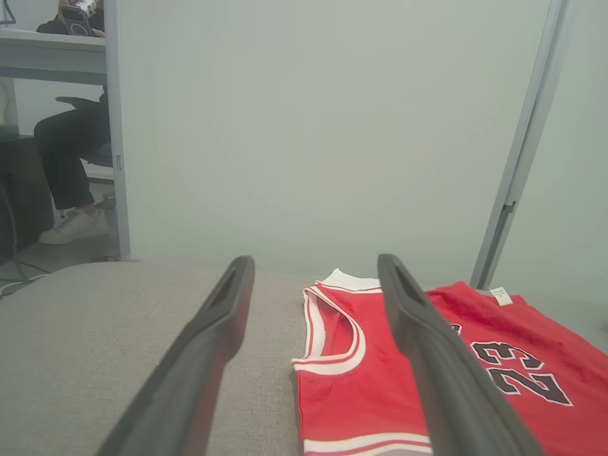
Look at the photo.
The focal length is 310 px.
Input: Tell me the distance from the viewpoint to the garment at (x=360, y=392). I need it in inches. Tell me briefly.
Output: I'd say 10.9 inches.
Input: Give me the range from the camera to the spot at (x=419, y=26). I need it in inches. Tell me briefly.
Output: 27.1 inches from the camera.
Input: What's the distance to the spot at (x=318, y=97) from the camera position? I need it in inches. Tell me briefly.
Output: Close to 28.8 inches.
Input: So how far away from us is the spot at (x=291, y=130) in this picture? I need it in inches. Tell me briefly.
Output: Looks like 29.6 inches.
